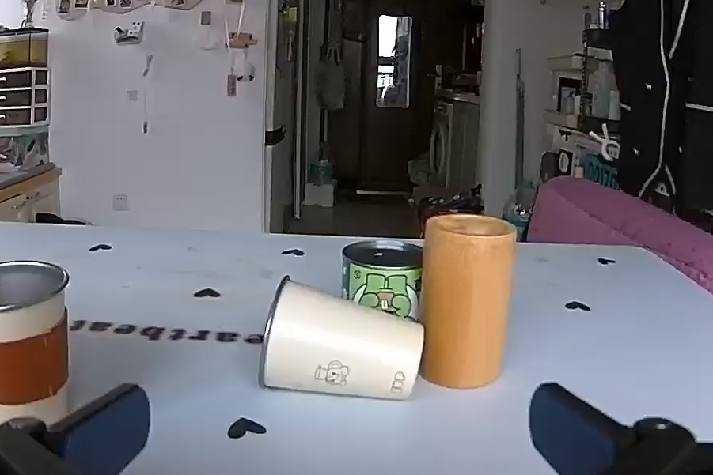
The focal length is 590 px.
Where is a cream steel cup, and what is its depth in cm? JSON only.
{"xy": [324, 344], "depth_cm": 37.9}
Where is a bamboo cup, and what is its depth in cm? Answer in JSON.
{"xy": [470, 252], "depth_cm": 40.0}
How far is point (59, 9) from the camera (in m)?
2.50
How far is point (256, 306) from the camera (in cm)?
56.3
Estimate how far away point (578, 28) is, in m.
2.38
